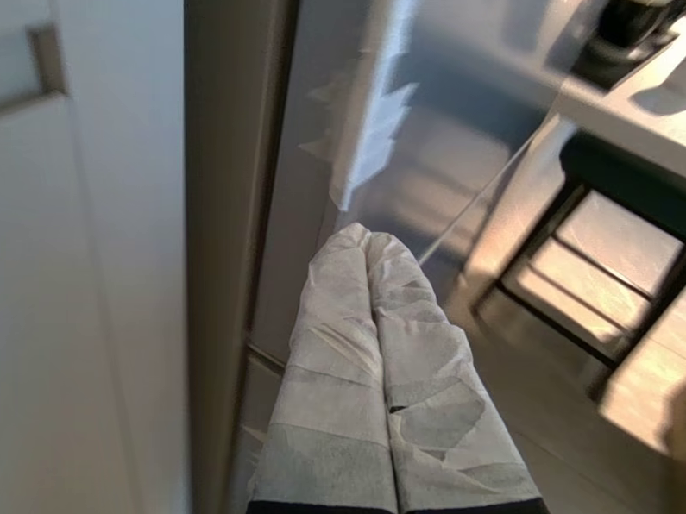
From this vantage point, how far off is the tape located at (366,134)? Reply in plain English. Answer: From the lens, the tape located at (366,134) is about 28.8 cm away.
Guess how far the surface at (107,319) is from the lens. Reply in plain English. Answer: The surface at (107,319) appears at a camera distance of 33.3 cm.
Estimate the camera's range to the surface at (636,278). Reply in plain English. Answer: The z-distance from the camera to the surface at (636,278) is 187.2 cm.
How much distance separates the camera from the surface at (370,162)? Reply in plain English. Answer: The range from the camera to the surface at (370,162) is 31.3 cm.
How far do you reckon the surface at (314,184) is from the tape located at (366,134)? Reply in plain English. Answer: Measured point to point, the surface at (314,184) and the tape located at (366,134) are 4.8 cm apart.
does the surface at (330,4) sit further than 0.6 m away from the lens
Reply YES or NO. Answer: NO
